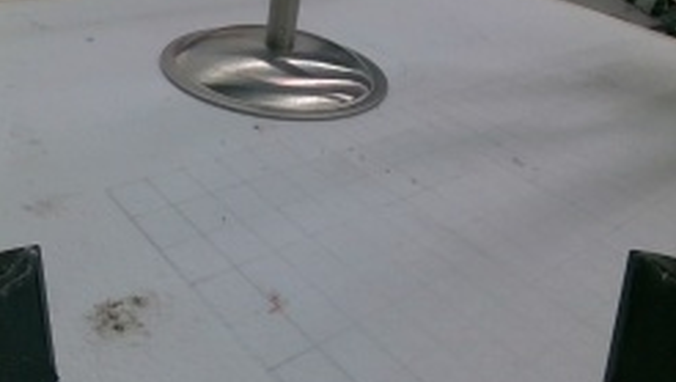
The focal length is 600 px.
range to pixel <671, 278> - 3.5 in
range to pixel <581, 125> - 16.2 in
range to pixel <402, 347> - 8.1 in
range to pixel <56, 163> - 10.2 in
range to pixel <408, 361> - 7.9 in
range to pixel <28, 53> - 13.8 in
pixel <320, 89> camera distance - 14.6 in
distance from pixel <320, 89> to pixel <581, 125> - 6.9 in
